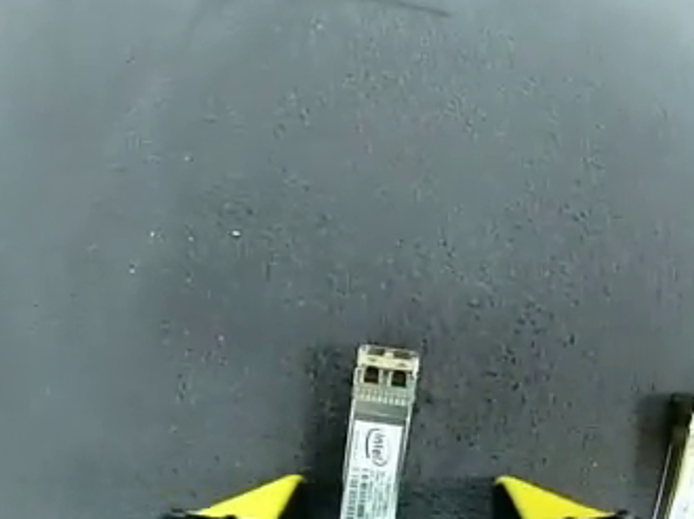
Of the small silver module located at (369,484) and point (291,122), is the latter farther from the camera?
yes
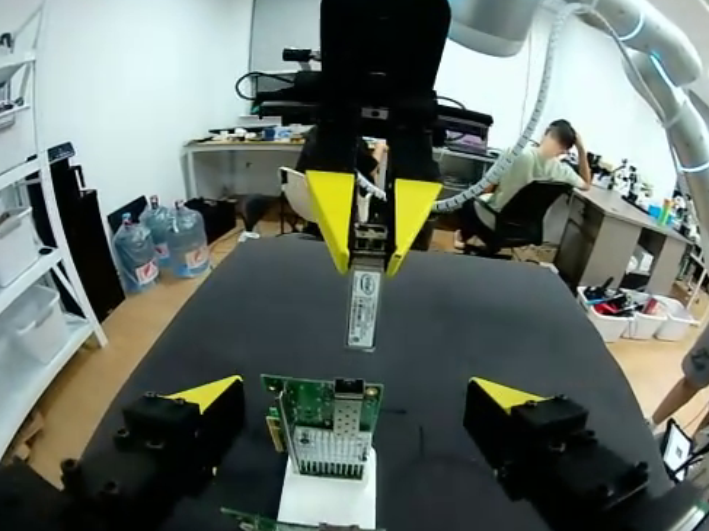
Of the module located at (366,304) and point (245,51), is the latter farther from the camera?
yes
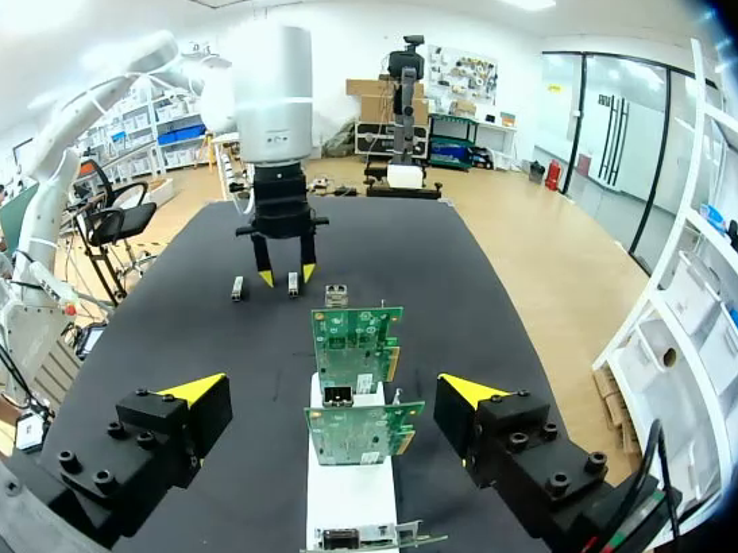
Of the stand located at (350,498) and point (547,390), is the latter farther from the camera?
yes
